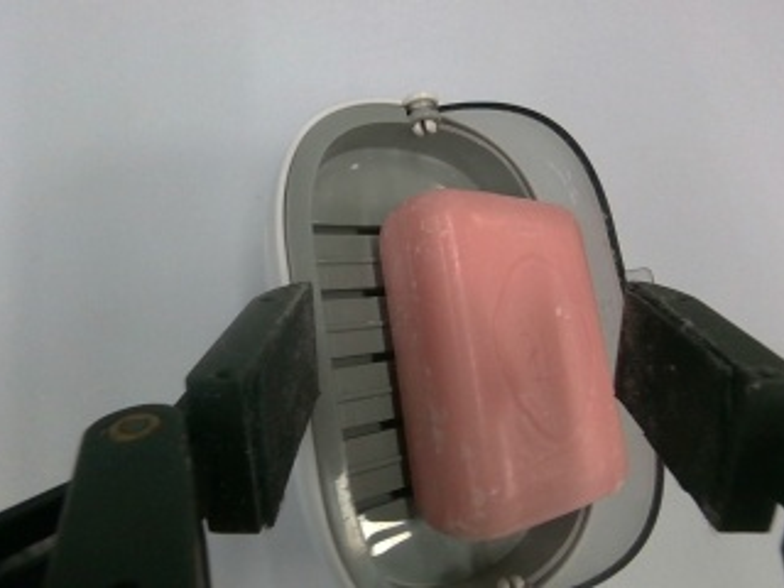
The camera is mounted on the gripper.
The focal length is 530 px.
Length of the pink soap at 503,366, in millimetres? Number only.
75
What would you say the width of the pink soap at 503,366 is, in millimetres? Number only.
49
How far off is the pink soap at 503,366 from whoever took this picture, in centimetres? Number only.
12.1
